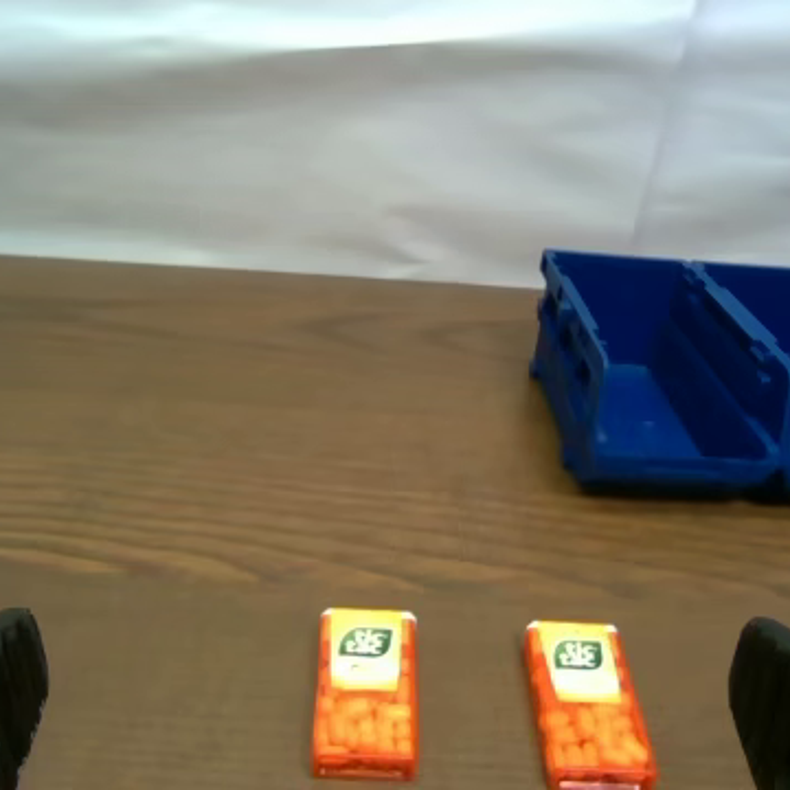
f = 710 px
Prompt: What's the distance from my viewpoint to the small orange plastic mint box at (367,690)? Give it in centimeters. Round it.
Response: 26 cm.

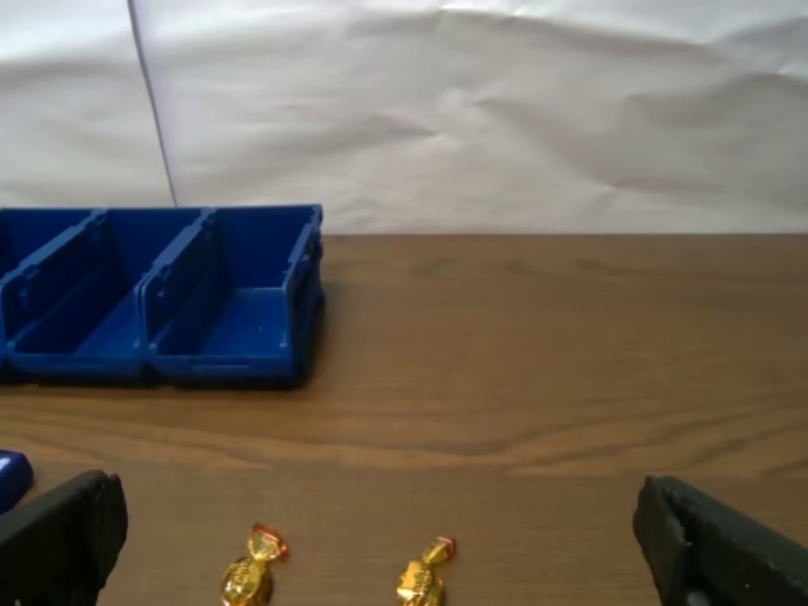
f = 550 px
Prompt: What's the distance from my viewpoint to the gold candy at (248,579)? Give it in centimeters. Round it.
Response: 25 cm.

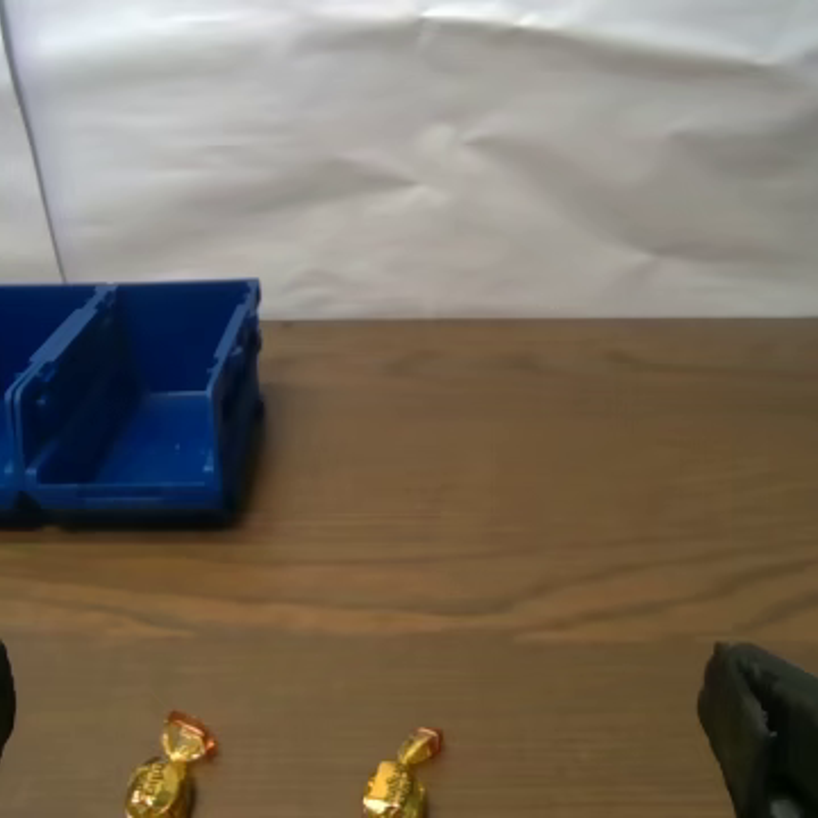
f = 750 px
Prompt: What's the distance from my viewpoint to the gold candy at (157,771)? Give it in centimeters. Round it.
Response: 26 cm.

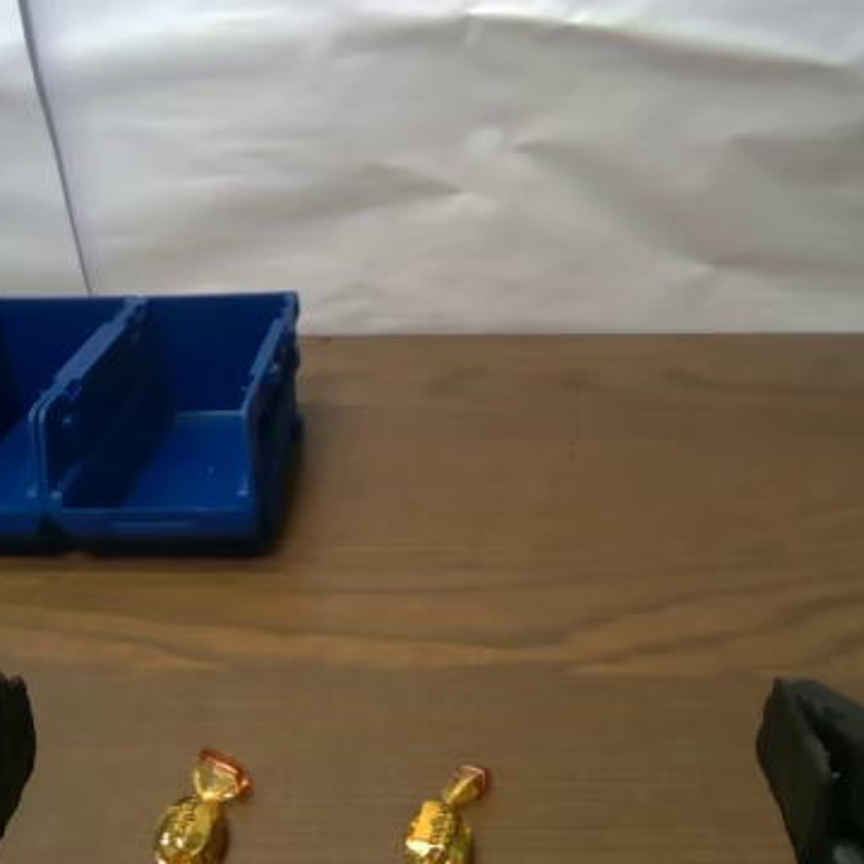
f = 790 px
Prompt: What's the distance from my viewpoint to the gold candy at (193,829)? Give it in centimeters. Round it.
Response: 25 cm.

